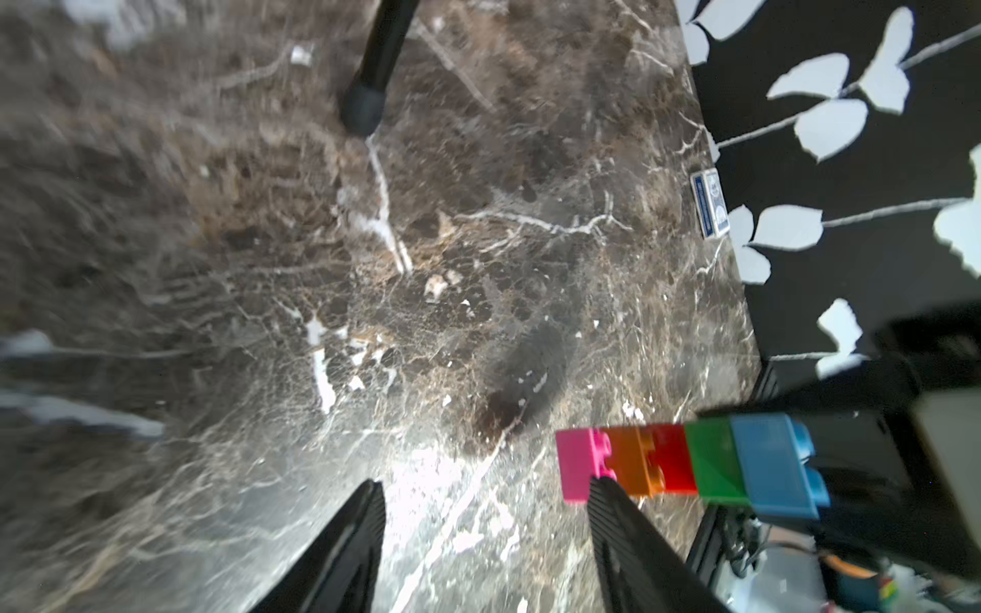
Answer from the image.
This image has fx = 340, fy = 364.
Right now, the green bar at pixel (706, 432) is 4.7 inches from the gripper tips.
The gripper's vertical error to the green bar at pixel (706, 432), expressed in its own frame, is 1.3 inches down.
